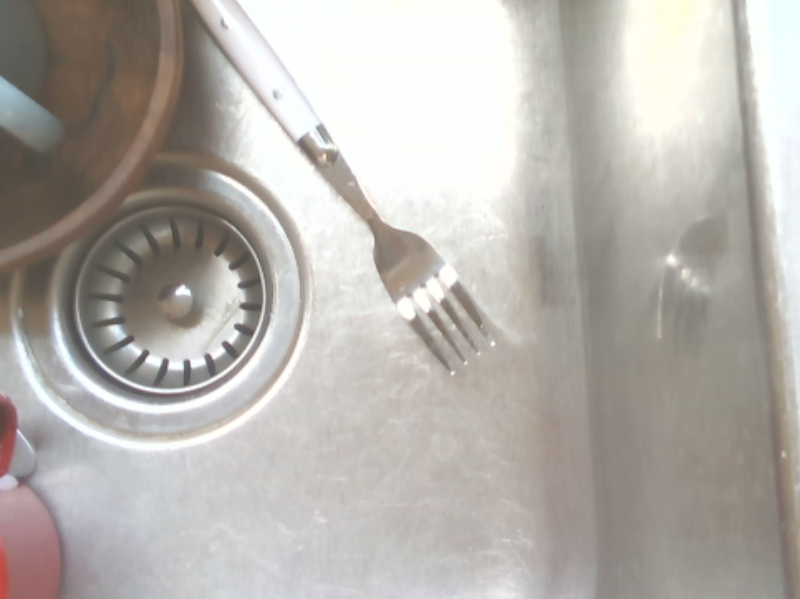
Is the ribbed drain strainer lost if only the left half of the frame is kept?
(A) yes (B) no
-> B
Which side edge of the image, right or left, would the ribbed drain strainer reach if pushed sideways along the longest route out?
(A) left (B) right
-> B
